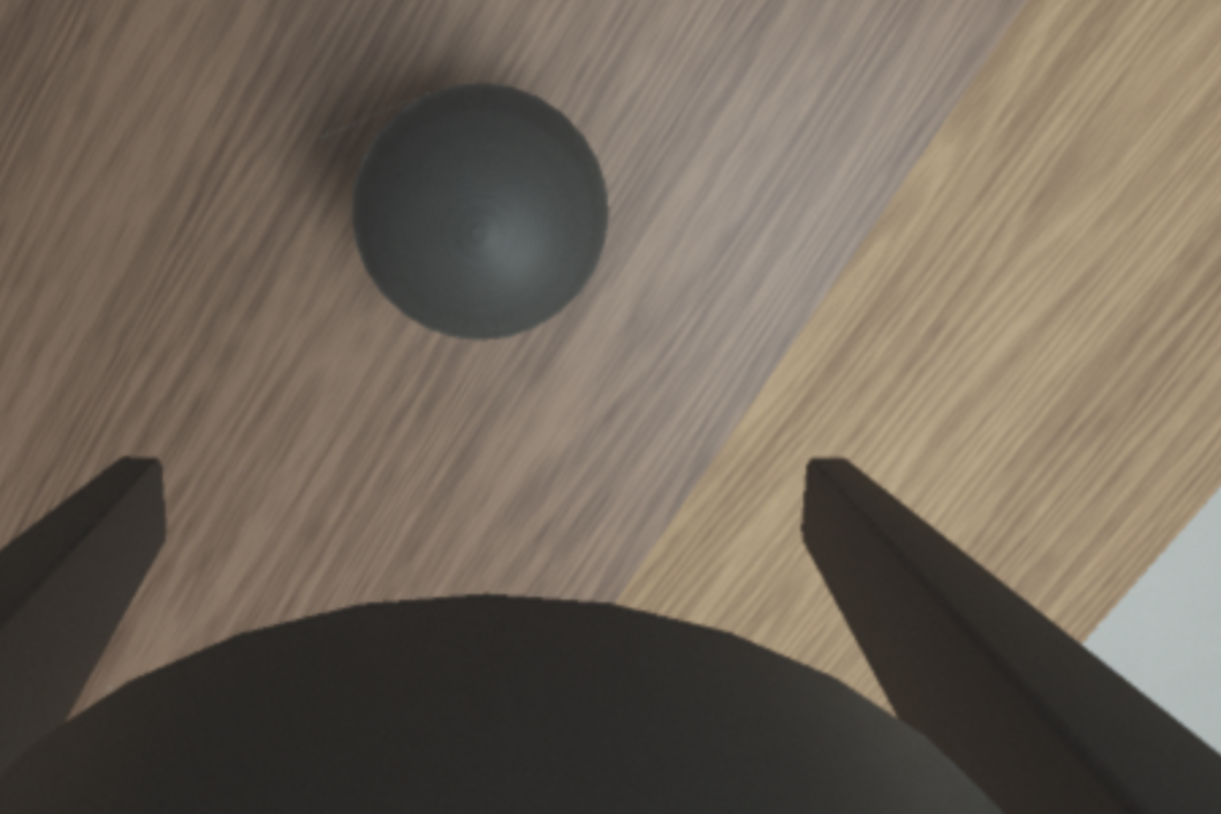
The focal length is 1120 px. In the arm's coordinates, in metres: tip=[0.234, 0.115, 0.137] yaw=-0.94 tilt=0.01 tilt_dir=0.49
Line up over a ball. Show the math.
Ball: at (478, 210)
Spot straight below the gripper: (486, 314)
Offset right in the picture ≈ -0.002 m
Offset up in the picture ≈ 0.035 m
Picture right, in the arm's axes = (cos(yaw), sin(yaw)) = (cos(-0.94), sin(-0.94)) = (0.590, -0.808)
Picture up, in the arm's axes = (-sin(yaw), cos(yaw)) = (0.808, 0.590)
Move = offset right × picture right + offset up × picture up = -0.002 × (0.590, -0.808) + 0.035 × (0.808, 0.590) = (0.027, 0.022) m
New position = tip + move = (0.234, 0.115) + (0.027, 0.022) = (0.261, 0.137) m
Distance to move = √(0.027² + 0.022²) = 0.035 m
Lined up before moving (within 0.02 m)? 0.035 ≥ 0.02, so no
